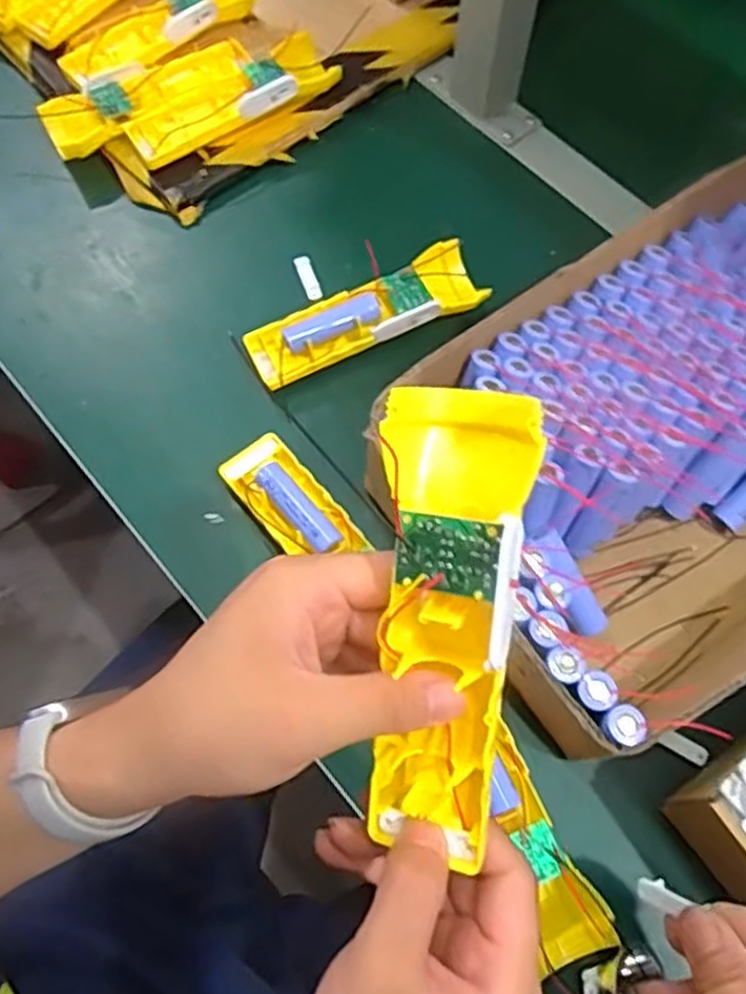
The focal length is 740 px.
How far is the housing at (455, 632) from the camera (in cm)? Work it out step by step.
Edge pixels: (464, 390), (452, 871)
Physical size ≈ 16.3 cm
Apparent size = sqrt((464 - 452)^2 + (871 - 390)^2) = 481 px
Depth = focal length * physical size / apparent size = 740 * 16.3 / 481 = 25.1 cm
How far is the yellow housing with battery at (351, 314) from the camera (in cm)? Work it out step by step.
Edge pixels: (256, 373), (468, 272)
Physical size ≈ 15.7 cm
Apparent size = sqrt((468 - 256)^2 + (373 - 272)^2) = 235 px
Depth = focal length * physical size / apparent size = 740 * 15.7 / 235 = 49.4 cm
